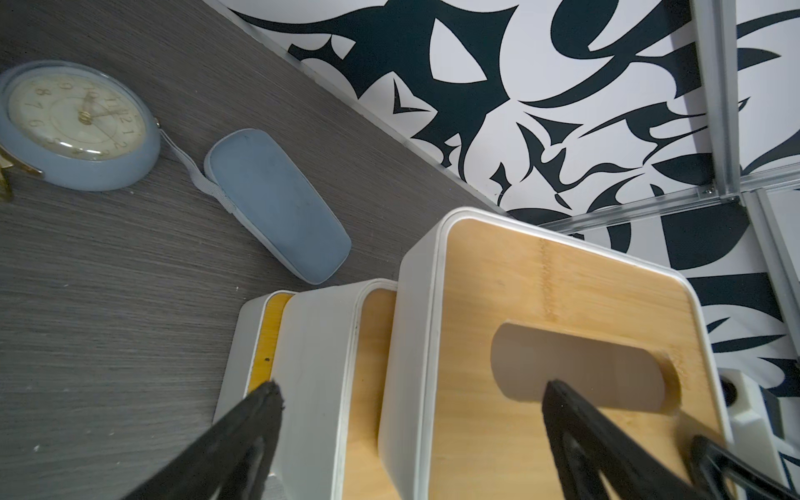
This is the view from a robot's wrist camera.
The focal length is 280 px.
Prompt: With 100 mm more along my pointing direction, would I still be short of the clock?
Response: Yes

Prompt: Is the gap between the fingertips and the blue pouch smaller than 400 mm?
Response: Yes

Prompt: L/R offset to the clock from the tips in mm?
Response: 238 mm to the left

